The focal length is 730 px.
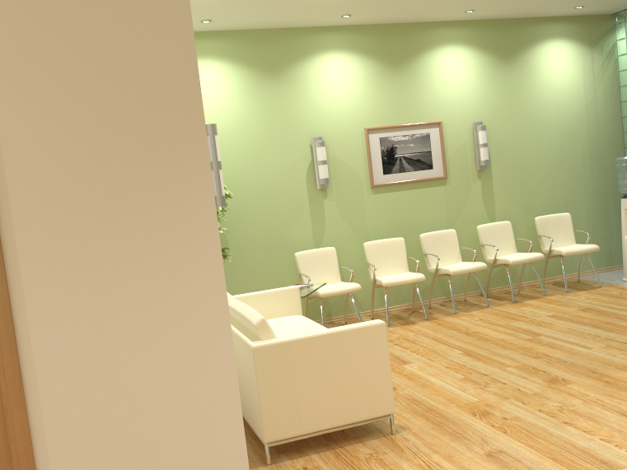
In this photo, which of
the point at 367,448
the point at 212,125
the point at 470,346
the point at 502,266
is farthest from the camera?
the point at 502,266

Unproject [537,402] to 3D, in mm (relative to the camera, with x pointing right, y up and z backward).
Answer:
(1535, -1146, -4947)

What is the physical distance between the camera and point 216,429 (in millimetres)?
3893

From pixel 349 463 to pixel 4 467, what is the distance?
6.11 ft

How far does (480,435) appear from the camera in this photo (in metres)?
4.48

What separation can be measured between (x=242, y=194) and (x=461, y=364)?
3199 mm

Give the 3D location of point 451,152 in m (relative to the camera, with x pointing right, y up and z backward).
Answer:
(1.68, 1.00, -8.78)

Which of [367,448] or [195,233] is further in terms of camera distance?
[367,448]

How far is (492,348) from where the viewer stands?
645 cm

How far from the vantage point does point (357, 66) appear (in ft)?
27.4

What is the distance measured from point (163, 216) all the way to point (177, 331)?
595mm

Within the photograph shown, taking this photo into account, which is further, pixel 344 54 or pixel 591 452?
pixel 344 54

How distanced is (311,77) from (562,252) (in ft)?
11.7

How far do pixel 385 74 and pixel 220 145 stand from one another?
212 centimetres

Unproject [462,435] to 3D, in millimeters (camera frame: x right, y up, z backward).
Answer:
(932, -1251, -4532)

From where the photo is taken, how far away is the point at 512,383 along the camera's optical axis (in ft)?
17.7

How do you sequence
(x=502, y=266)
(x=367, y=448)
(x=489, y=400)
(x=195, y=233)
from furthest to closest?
(x=502, y=266) → (x=489, y=400) → (x=367, y=448) → (x=195, y=233)

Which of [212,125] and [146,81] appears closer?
[146,81]

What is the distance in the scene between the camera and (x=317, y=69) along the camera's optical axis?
8.23m

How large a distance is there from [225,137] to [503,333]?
11.7 feet

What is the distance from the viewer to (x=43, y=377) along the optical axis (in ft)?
11.9

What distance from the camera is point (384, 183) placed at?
335 inches

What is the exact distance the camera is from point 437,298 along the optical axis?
8809 mm
